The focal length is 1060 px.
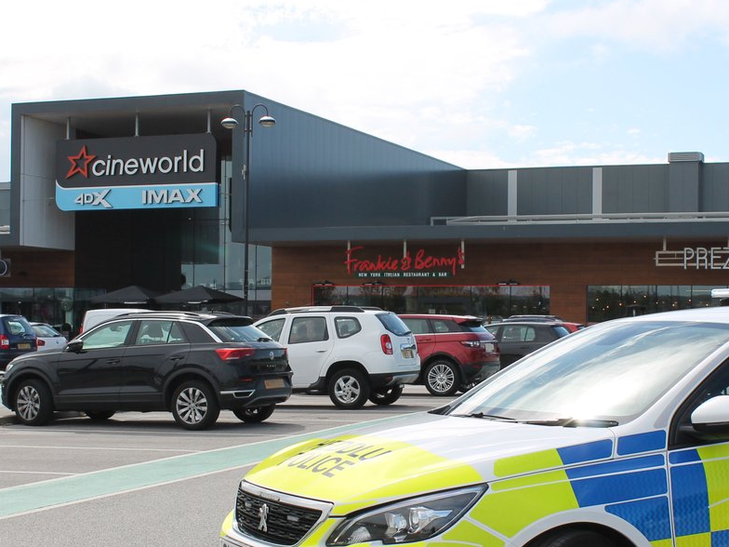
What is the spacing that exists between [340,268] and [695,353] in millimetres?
34962

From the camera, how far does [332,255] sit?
39860 millimetres

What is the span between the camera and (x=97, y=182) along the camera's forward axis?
42169 mm

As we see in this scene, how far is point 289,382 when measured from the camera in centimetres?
1560

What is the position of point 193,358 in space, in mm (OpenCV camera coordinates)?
(-2384, 1189, 14704)

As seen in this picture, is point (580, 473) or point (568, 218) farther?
point (568, 218)

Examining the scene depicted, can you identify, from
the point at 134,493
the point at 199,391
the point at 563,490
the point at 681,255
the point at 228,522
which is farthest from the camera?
the point at 681,255

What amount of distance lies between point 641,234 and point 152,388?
929 inches

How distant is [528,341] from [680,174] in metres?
32.6

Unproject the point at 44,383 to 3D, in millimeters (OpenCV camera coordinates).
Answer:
(-4767, 1641, 15561)

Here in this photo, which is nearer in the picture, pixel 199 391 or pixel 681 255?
pixel 199 391

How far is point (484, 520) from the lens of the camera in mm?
3946

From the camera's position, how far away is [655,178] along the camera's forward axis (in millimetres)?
53904

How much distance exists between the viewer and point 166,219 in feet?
171

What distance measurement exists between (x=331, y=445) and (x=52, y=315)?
142 ft

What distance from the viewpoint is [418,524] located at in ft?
13.0

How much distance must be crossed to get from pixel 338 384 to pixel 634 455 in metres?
14.9

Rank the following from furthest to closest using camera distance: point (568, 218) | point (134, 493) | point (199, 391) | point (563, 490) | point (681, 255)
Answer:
point (568, 218)
point (681, 255)
point (199, 391)
point (134, 493)
point (563, 490)

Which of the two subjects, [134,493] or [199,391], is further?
[199,391]

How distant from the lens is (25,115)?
42910mm

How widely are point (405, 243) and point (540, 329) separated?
1471cm

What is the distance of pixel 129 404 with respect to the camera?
15.1 meters

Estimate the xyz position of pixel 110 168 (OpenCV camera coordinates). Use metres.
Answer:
(-10.17, -4.18, 41.88)
